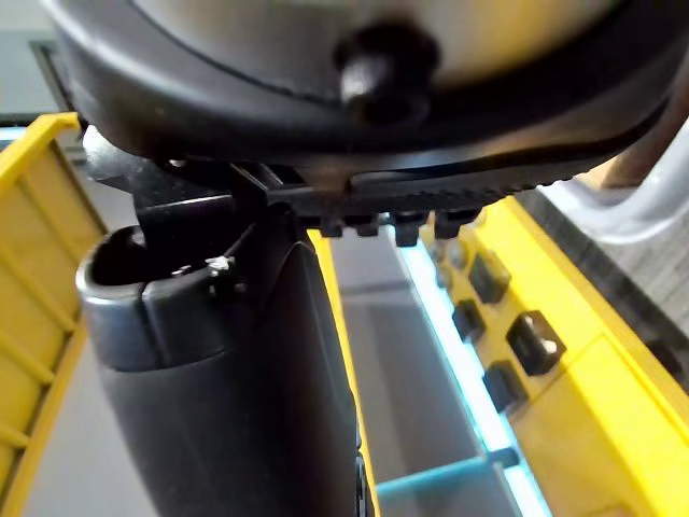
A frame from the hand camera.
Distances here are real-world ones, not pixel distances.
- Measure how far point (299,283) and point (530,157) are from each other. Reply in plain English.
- Looks like 5.2cm.
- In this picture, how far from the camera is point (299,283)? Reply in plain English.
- Roughly 6.9cm.
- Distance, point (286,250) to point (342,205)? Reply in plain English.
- The distance is about 2.0cm.
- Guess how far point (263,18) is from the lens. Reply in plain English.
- Roughly 4.5cm.
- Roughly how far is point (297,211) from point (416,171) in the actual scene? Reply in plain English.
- approx 3.1cm
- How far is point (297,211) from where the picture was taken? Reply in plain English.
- Around 8.1cm.
